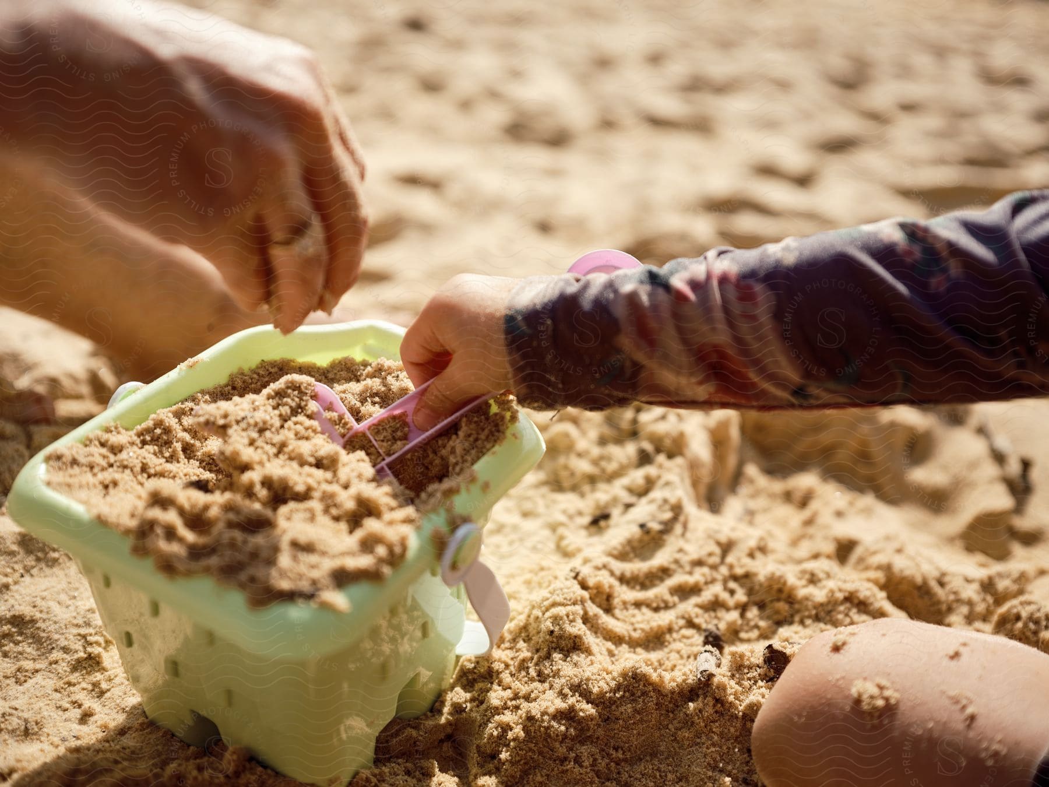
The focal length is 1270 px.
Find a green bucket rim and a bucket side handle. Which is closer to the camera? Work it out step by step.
Green bucket rim: pixel (204, 589), depth ≈ 40.2 cm
Bucket side handle: pixel (475, 590), depth ≈ 44.4 cm
Comparison: 40.2 < 44.4
Closer to the camera: green bucket rim
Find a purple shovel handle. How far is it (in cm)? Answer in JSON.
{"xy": [411, 400], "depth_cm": 46.6}
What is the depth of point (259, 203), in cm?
48.3
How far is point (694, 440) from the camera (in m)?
0.61
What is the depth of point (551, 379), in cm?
45.4
